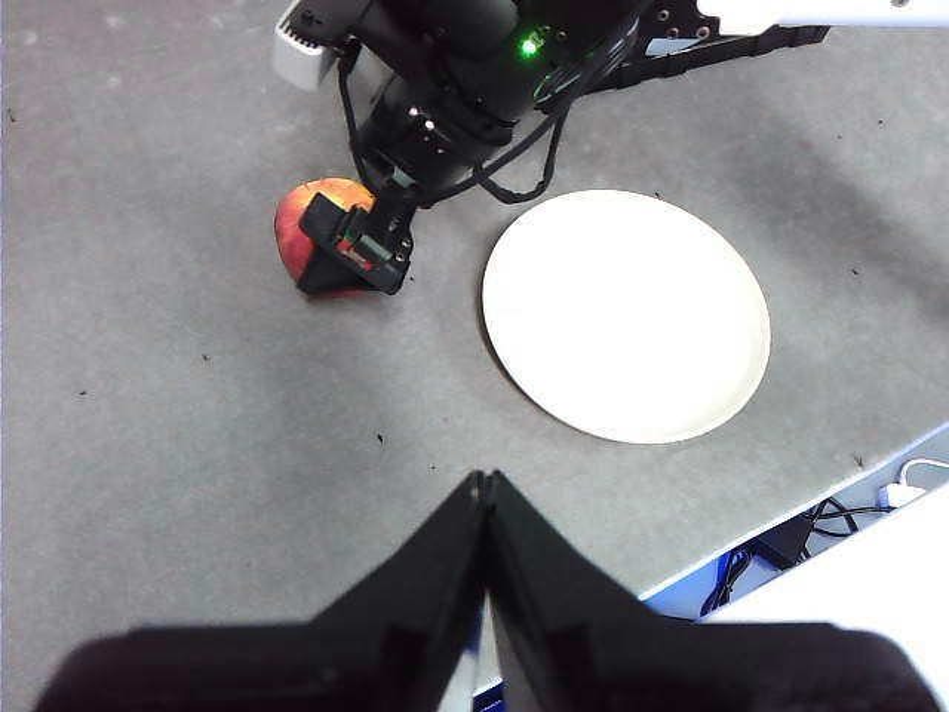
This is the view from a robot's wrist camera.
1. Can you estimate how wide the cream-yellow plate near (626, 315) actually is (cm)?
20.3cm
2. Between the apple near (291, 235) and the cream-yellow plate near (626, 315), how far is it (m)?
0.237m
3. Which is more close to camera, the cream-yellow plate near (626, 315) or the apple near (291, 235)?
the apple
